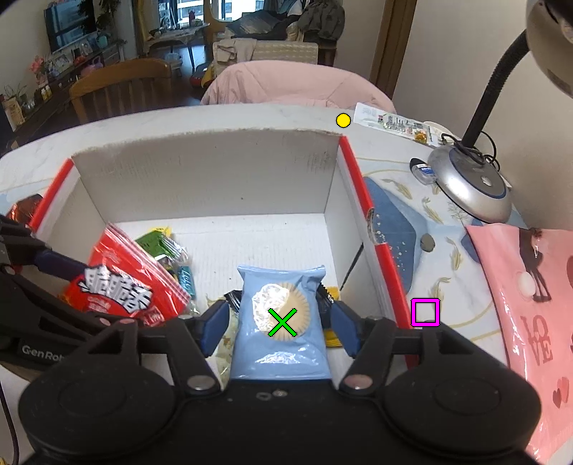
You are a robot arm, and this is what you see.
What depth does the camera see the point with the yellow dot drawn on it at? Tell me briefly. I'd say 45.5 cm.
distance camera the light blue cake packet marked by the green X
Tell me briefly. 13.8 cm or so.
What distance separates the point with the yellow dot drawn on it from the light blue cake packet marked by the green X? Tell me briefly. 43.5 cm
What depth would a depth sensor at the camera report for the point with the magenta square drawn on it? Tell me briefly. It's 24.2 cm away.
